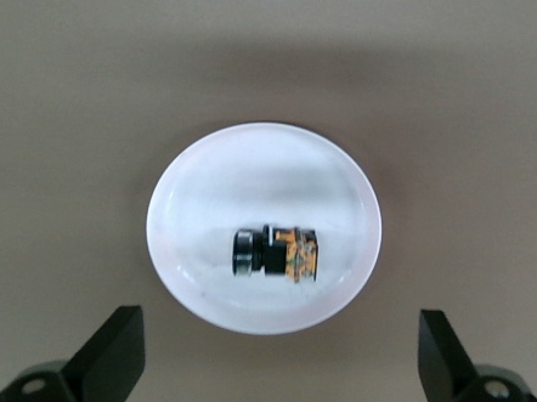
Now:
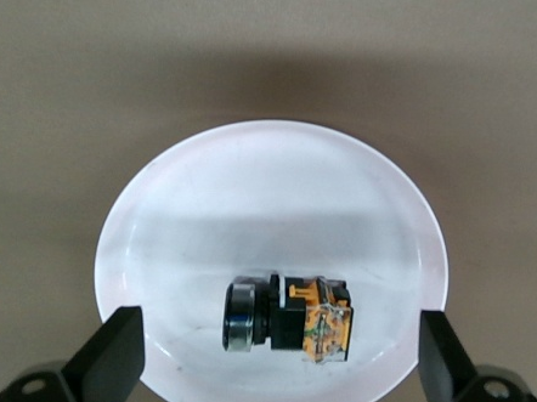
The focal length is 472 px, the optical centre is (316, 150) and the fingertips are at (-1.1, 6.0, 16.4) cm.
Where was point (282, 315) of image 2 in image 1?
[270, 251]
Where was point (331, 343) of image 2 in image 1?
[304, 269]
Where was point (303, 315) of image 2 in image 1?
[284, 250]
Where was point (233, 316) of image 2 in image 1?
[239, 253]
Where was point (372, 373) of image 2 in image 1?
[334, 291]
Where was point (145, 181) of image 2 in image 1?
[177, 166]
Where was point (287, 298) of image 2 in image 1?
[274, 239]
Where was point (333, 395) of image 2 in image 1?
[308, 307]
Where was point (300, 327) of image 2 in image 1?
[283, 258]
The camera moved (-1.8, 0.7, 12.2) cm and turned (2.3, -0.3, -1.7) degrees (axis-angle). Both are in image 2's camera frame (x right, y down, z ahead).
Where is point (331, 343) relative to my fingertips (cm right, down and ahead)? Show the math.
Same point in image 1: (304, 269)
Lens distortion: small
Without the rotation = (304, 269) rotated by (-2.3, 0.3, 1.7) degrees = (303, 289)
Disparity in y = 289 − 343 = -54 px
Pixels from centre = 289 − 150 = 139 px
Depth = (focal length × move down − pixels from centre × move ahead) / disparity = (472 × 0.7 − 139 × 12.2) / (-54) = (330.4 − 1695.8) / (-54) = -1365.4 / (-54) = 25.3 cm
Right of the camera = (x − centre x) × depth / focal length = (331 − 316) × 25.3 / 472 = 0.8 cm
Down from the camera = (y − centre y) × depth / focal length = (343 − 150) × 25.3 / 472 = 10.3 cm
Offset = (right, down, depth) − fingertips = (0.8, 10.3, 25.3) − (-1.1, 6.0, 16.4) = (1.9, 4.3, 8.9) cm
Between the fingers? no
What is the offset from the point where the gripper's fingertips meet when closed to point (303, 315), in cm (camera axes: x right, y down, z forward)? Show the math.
Same point in image 1: (284, 250)
Lens distortion: small
Without the rotation = (284, 250) rotated by (-2.3, 0.3, 1.7) degrees = (283, 269)
Disparity in y = 269 − 315 = -46 px
Pixels from centre = 269 − 150 = 119 px
Depth = (focal length × move down − pixels from centre × move ahead) / disparity = (472 × 0.7 − 119 × 12.2) / (-46) = (330.4 − 1451.8) / (-46) = -1121.4 / (-46) = 24.4 cm
Right of the camera = (x − centre x) × depth / focal length = (303 − 316) × 24.4 / 472 = -0.7 cm
Down from the camera = (y − centre y) × depth / focal length = (315 − 150) × 24.4 / 472 = 8.5 cm
Offset = (right, down, depth) − fingertips = (-0.7, 8.5, 24.4) − (-1.1, 6.0, 16.4) = (0.4, 2.5, 8.0) cm
Between the fingers? no
